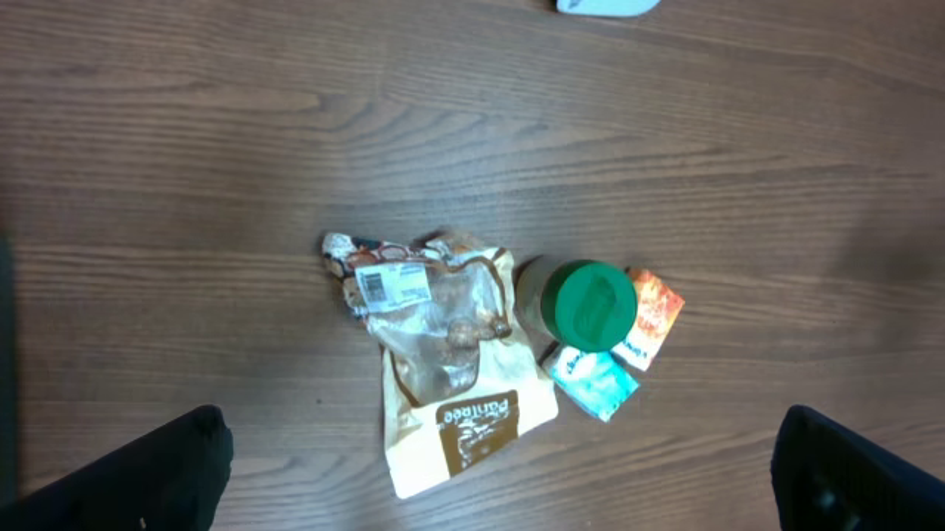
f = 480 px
Based on this photo, what's the distance between the teal packet at pixel <588, 375> and the barcode label at pixel <392, 282> in millimetres? Tell me briefly.

Just about 185 mm.

What's the distance to the barcode label at pixel <392, 282> from the camera position in millimetres? Answer in a sentence.

It's 346 mm away.

Give me the width of the barcode label at pixel <392, 282>, please. In millimetres, please. Answer in a sentence.

That'd be about 47 mm.

How wide is the teal packet at pixel <588, 375> where the fingers would close on it in millimetres? Tell me briefly.

Roughly 49 mm.

How far away from the viewer does the teal packet at pixel <588, 375> sit in millimetres? Answer in a sentence.

I'd estimate 406 mm.

